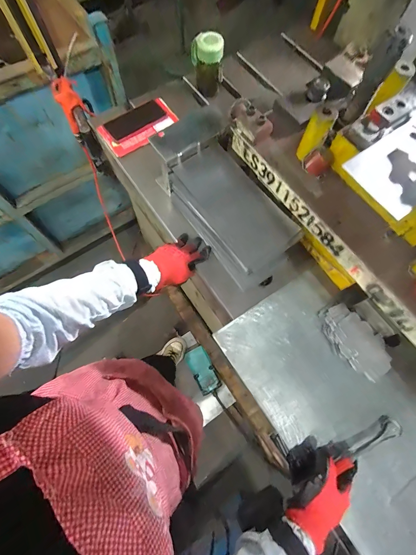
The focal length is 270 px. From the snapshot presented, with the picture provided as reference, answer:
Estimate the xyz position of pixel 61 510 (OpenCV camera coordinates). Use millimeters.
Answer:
(-92, 147, 170)

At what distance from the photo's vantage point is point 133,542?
187 millimetres

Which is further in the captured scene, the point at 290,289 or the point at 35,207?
the point at 35,207

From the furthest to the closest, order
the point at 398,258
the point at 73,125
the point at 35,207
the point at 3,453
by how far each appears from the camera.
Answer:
the point at 35,207 > the point at 73,125 > the point at 398,258 > the point at 3,453

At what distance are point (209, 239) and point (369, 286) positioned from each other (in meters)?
0.326

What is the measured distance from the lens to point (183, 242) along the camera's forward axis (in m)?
0.596

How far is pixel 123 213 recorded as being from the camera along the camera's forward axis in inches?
65.37

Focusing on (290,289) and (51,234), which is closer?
(290,289)

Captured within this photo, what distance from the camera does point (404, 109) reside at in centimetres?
46.7

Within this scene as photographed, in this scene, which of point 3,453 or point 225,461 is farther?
point 225,461

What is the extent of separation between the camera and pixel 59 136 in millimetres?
1031

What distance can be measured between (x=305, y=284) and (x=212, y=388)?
2.684ft

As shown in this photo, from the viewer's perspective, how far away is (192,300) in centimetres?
129.3

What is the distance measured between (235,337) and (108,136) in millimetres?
614

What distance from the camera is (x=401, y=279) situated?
46.1 centimetres

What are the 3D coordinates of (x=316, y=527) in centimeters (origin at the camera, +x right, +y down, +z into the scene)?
(14.8, 34.2, 37.0)

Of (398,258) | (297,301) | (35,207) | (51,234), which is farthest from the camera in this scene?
(51,234)

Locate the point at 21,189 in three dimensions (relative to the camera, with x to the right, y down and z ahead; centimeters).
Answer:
(-77.2, -36.3, 111.8)

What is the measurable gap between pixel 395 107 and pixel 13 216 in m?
1.341

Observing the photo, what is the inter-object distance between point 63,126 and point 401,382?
1277 millimetres

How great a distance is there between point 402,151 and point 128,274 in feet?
1.611

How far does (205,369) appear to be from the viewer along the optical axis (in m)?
1.232

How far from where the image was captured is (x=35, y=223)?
133.7cm
